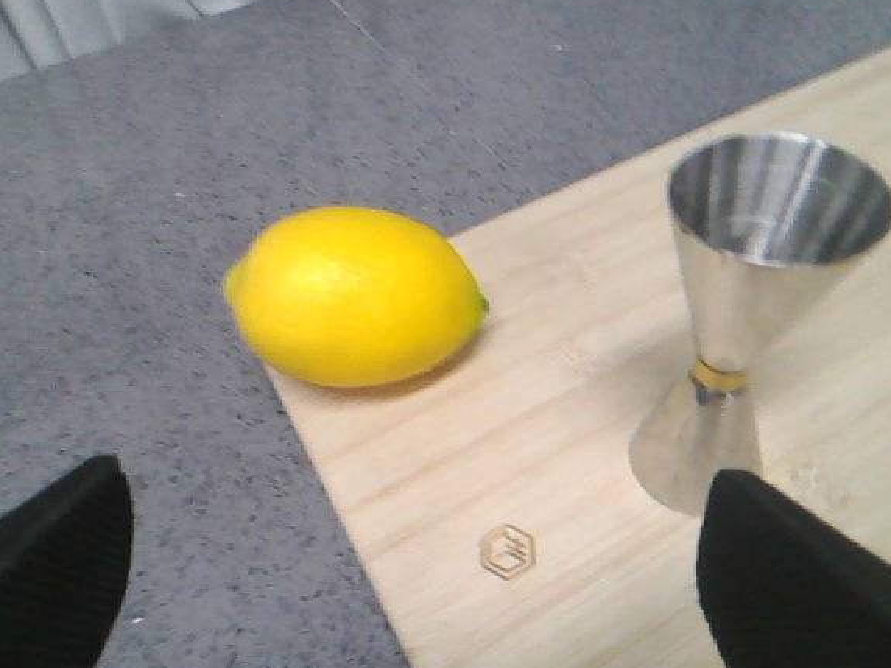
**Which side of the yellow lemon, right or left as the camera sees it, would you poke so that it slides closer to the jigger?
(A) left
(B) right**
(A) left

**If the jigger were pushed sideways until it fit snugly against the yellow lemon, which way would it travel in the photo, left or right?
(A) right
(B) left**
(B) left

